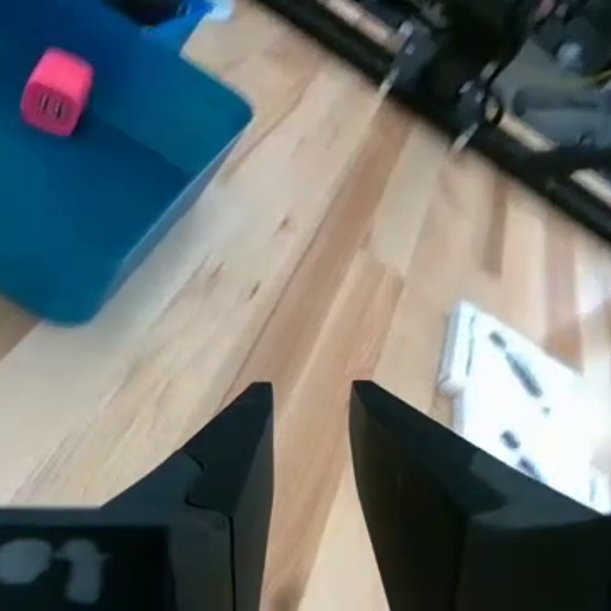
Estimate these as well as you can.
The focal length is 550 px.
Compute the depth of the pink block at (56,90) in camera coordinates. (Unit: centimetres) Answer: 32.8cm
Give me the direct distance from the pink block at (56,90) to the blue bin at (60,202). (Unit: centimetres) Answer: 6.9cm
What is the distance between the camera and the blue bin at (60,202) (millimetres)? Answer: 323mm
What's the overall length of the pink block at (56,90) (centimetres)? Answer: 5.4cm
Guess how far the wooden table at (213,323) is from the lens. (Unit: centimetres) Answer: 32.1cm
